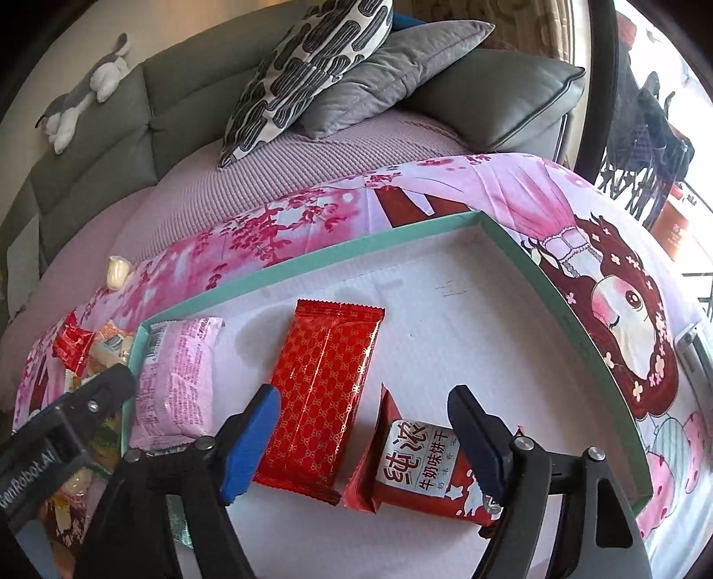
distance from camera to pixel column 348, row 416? Around 13.3 centimeters
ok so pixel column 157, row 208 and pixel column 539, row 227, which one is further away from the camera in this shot Pixel column 157, row 208
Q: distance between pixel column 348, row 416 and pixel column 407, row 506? Around 5.5 centimeters
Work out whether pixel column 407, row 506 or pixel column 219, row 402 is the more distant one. Pixel column 219, row 402
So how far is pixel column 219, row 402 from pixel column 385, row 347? Around 11.4 centimeters
